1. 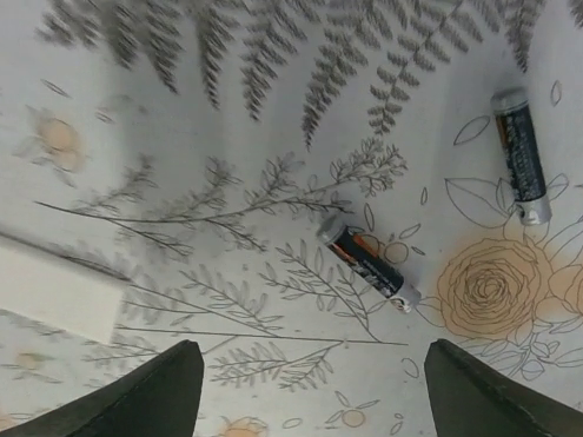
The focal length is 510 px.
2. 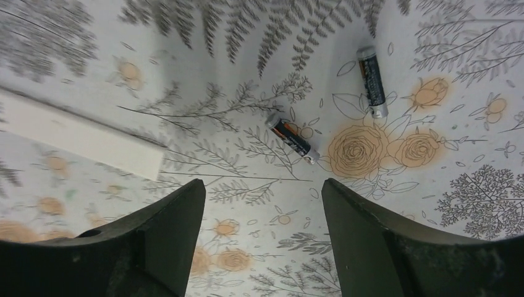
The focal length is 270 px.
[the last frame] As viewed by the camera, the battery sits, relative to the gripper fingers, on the right.
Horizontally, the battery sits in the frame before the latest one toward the right.
